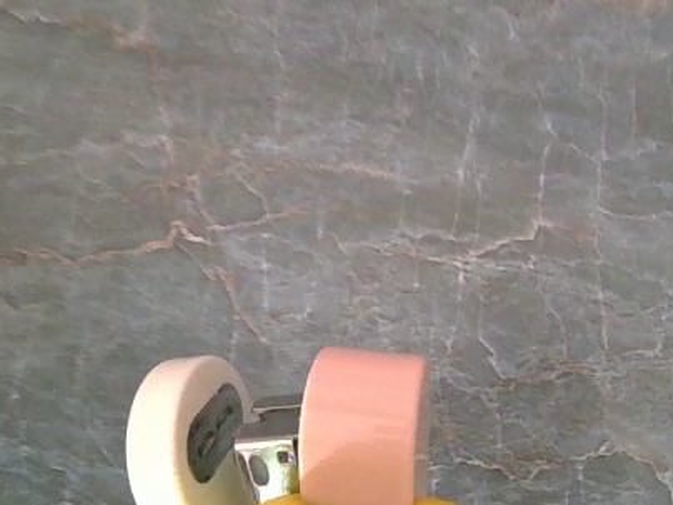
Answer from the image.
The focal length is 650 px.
Estimate depth: the surface at [255, 212].
0.195 m.
Tell me: the surface at [458, 367] or the surface at [14, 362], which is nearer the camera?
The surface at [458, 367].
Work out whether the surface at [267, 442] or the surface at [77, 429] is the more distant one.
The surface at [77, 429].
Work out how far the surface at [620, 485] is from the camera's viewpoint.
0.155 m.
What's the z-distance of the surface at [423, 60] from the camera?
0.187 m.
How far would I have to move to get from the surface at [620, 485] to the surface at [14, 362] in a straight line?
0.184 m.
How far is the surface at [255, 212] from the surface at [267, 442]?
0.108 m.
